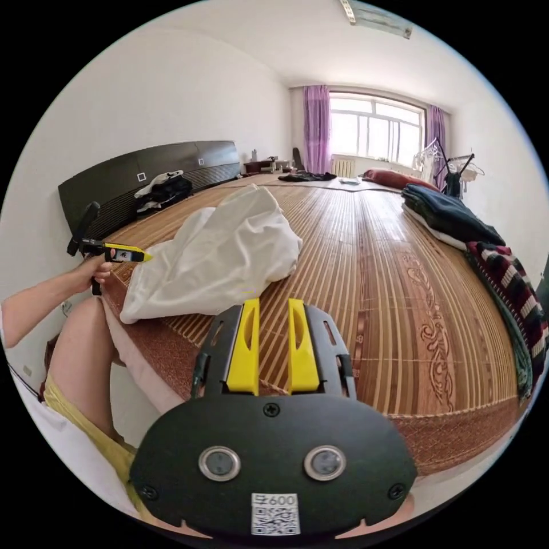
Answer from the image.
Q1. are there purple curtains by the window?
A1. yes, there are

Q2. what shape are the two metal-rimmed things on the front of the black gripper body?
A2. round, like circles

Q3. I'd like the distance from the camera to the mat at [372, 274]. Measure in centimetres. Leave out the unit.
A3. 26.2

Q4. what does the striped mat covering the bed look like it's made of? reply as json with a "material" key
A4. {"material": "bamboo or wood strips"}

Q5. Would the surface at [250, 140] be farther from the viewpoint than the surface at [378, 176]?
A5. yes

